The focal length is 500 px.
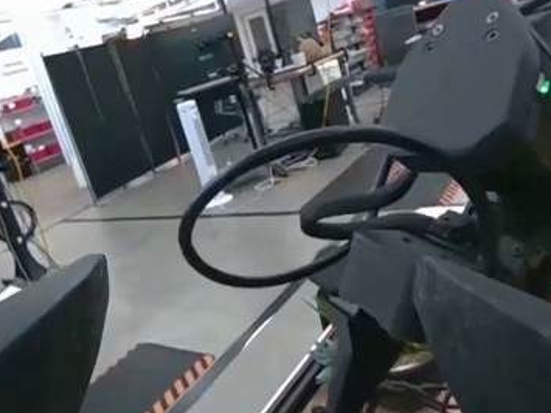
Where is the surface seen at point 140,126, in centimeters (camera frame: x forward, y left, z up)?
(543.2, 150.9, 88.8)

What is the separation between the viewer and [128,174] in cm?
545.4

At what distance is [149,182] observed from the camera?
18.256ft

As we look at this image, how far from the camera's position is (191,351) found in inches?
90.35

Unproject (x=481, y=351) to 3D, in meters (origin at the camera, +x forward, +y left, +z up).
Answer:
(0.089, -0.034, -0.024)

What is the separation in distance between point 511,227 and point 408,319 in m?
0.068

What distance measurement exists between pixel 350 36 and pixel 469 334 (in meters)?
5.402

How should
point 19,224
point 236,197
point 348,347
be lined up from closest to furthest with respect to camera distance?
1. point 348,347
2. point 19,224
3. point 236,197

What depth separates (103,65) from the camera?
5.094m

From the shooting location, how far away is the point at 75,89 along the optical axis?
16.324 ft

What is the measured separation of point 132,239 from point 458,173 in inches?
158.15

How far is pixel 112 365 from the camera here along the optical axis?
234.7 centimetres

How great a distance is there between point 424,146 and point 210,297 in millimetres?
2646

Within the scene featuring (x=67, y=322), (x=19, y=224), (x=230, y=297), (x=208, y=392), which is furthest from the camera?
(x=19, y=224)

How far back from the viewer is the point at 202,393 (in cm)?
199.7

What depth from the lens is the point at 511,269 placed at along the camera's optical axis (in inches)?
9.10

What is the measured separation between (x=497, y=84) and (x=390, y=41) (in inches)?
203.40

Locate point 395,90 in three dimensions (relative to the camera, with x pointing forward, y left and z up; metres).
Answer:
(0.225, -0.051, 0.051)

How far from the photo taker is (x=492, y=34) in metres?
0.203

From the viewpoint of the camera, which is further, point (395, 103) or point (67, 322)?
point (395, 103)

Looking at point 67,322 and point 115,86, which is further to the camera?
point 115,86

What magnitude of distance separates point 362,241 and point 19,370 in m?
0.183

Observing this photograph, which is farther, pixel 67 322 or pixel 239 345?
pixel 239 345
